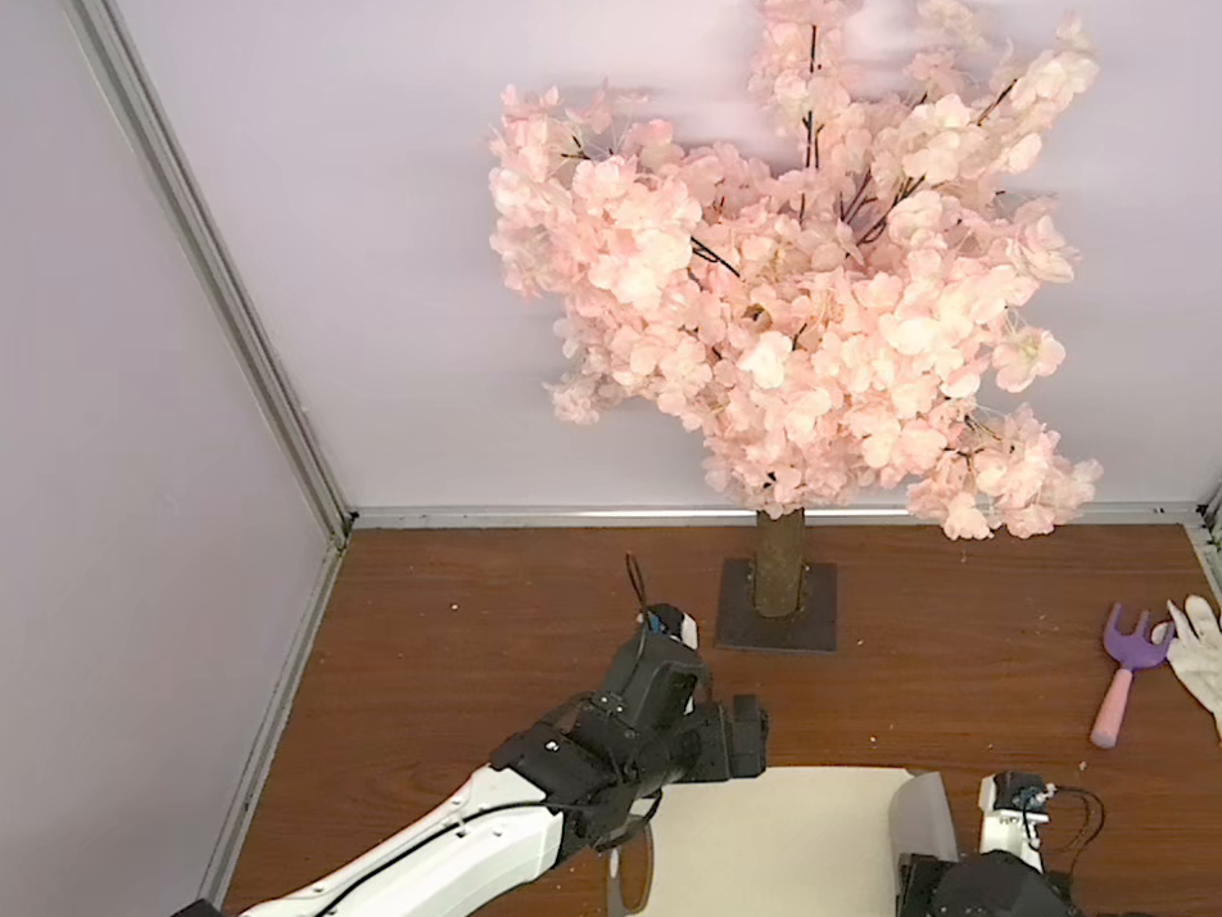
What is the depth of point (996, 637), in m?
1.111
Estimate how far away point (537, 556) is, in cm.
122.0
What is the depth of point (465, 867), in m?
0.520
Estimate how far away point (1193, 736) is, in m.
1.024
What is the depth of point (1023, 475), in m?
0.739
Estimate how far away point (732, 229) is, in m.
0.739
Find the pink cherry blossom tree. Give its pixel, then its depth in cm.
(842, 299), 65.9 cm
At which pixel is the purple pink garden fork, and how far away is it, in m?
(1137, 649), 1.075 m
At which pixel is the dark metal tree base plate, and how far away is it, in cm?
(740, 620), 112.5 cm
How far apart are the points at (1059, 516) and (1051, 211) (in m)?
0.274
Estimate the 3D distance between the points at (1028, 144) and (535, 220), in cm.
35.3
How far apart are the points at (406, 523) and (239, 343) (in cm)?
31.9
